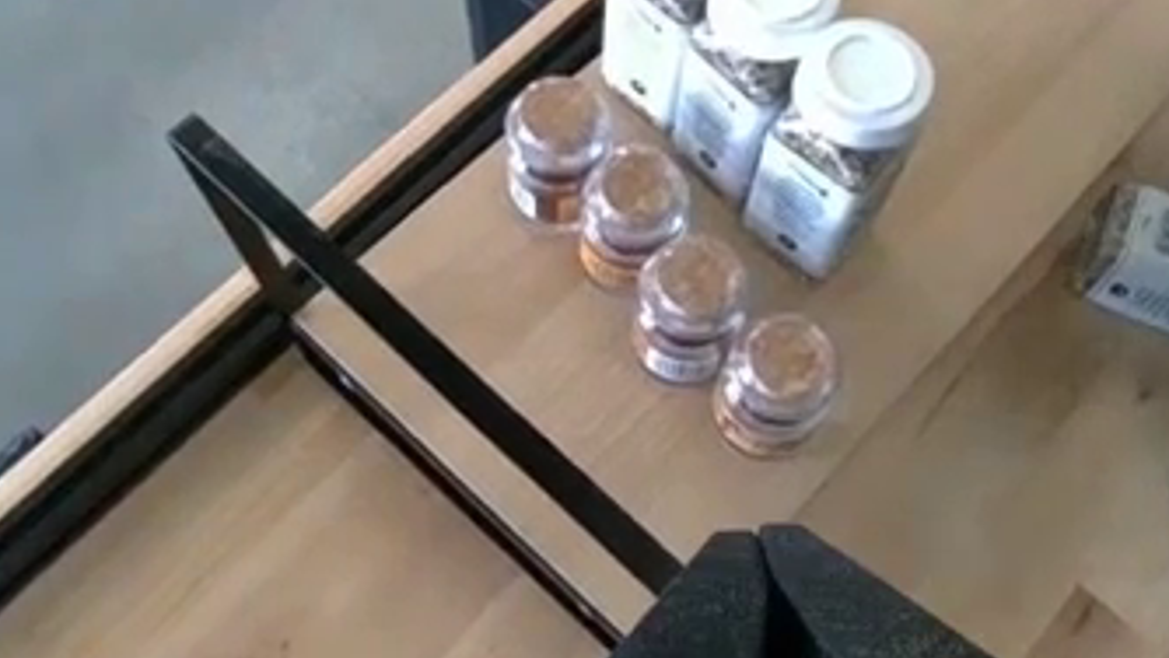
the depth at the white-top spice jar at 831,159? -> Around 39.2 centimeters.
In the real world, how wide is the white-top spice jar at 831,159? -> Around 4.5 centimeters.
